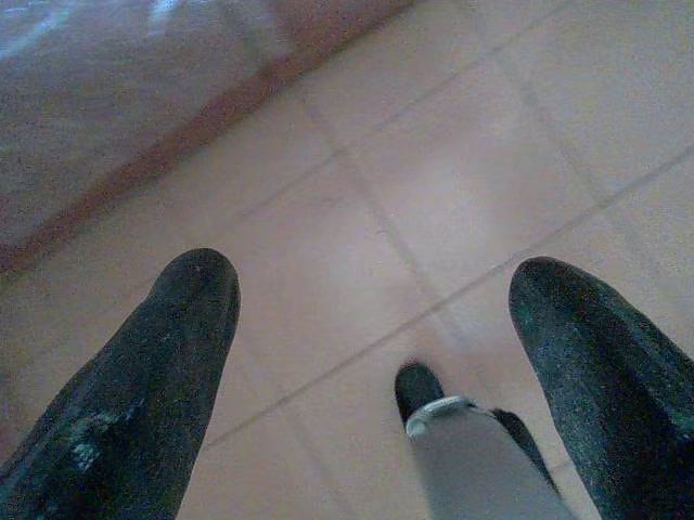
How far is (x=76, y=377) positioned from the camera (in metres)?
0.064

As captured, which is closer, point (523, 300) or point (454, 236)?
point (523, 300)

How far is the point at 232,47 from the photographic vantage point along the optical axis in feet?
1.790

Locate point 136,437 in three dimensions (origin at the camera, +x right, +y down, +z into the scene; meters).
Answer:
(-0.029, 0.024, 0.058)

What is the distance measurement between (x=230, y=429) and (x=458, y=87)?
0.658 m

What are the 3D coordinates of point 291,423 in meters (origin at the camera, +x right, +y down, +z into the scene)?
(-0.095, 0.259, 0.693)

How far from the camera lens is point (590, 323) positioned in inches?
2.85

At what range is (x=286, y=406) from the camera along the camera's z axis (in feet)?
2.280

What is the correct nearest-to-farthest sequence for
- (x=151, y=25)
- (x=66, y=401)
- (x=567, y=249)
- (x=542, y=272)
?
(x=66, y=401), (x=542, y=272), (x=151, y=25), (x=567, y=249)

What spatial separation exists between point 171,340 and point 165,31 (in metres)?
0.504

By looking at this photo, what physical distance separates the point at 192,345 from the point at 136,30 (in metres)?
0.491

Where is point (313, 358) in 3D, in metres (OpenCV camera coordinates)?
(-0.058, 0.155, 0.693)

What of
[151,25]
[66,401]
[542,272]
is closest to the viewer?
[66,401]

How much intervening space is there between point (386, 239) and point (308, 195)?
0.146 meters

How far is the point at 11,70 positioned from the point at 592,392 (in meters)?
0.554

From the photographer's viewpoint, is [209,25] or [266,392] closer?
[209,25]

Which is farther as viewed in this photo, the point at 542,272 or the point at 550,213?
the point at 550,213

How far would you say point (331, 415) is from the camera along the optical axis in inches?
26.95

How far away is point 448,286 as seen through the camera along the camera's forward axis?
0.660 m

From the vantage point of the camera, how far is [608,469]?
69 mm

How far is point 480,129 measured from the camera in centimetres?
67.1

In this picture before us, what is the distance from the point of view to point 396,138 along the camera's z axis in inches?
27.06

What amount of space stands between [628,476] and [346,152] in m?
0.669
